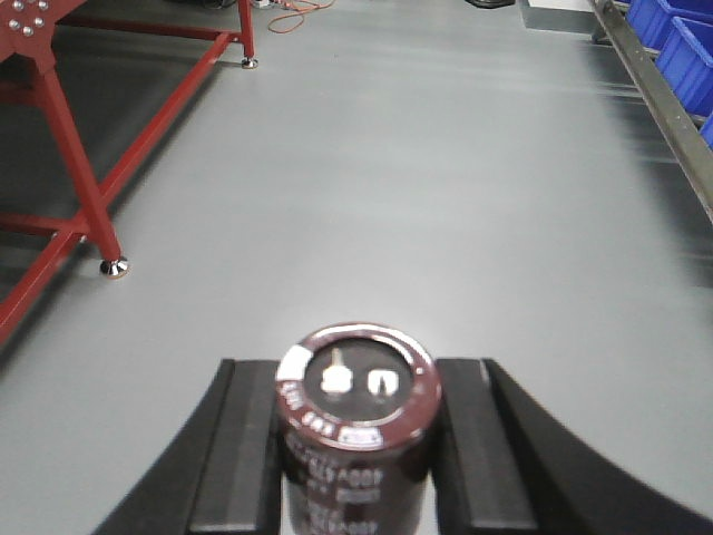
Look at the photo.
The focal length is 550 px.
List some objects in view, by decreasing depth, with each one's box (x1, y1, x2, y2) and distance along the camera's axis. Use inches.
blue plastic crate: [656, 17, 713, 116]; 67.2 in
gray metal rack: [588, 0, 713, 221]; 64.5 in
red metal frame: [0, 0, 254, 343]; 57.7 in

